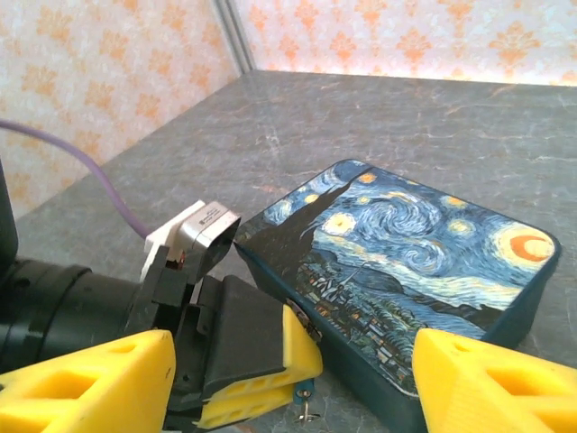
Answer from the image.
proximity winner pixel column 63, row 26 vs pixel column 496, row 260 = pixel column 496, row 260
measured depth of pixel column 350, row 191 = 27.2cm
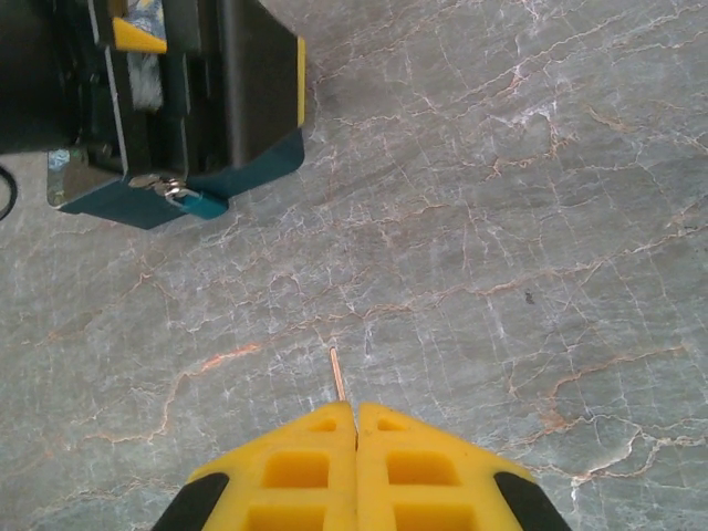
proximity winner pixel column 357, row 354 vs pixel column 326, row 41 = pixel column 357, row 354
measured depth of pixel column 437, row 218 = 25.5cm
